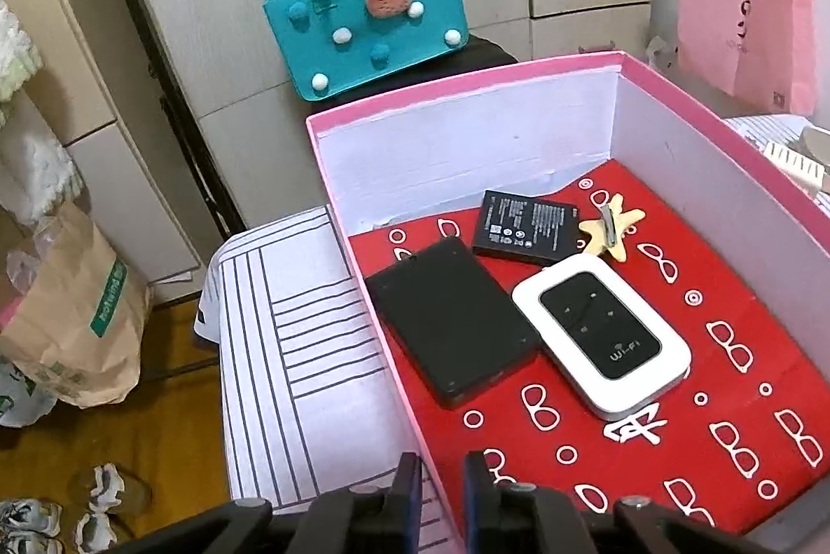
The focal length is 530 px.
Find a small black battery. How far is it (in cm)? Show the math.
Location: (522, 228)
Endpoints: (478, 220), (577, 238)
Size in the image = sqrt((577 - 478)^2 + (238 - 220)^2) = 101 px
Actual size: about 6.5 cm
Depth = focal length * actual size / size in the image = 530 * 6.5 / 101 = 34.1 cm
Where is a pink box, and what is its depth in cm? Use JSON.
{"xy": [529, 127], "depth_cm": 31.7}
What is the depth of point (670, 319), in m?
0.272
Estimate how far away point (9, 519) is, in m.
0.863
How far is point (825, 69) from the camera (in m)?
0.622
